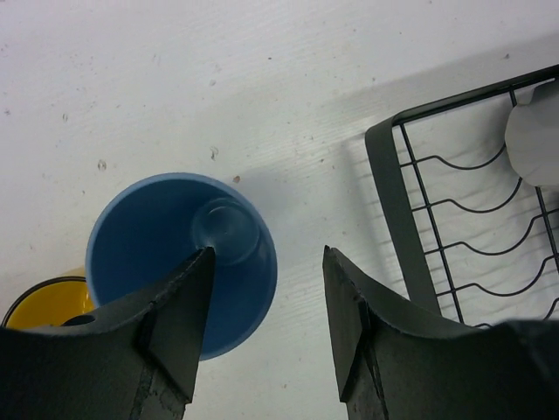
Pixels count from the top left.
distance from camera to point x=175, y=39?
Approximately 26.7 cm.

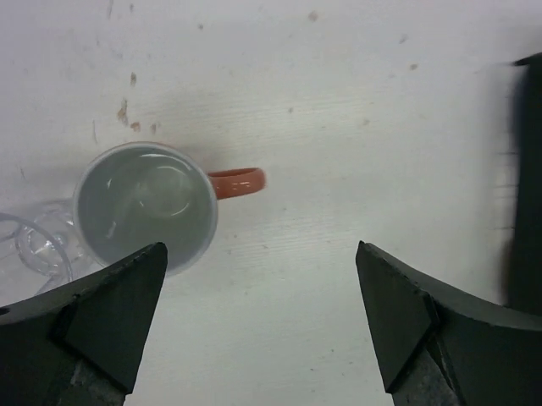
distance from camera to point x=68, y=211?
Approximately 27.9 cm.

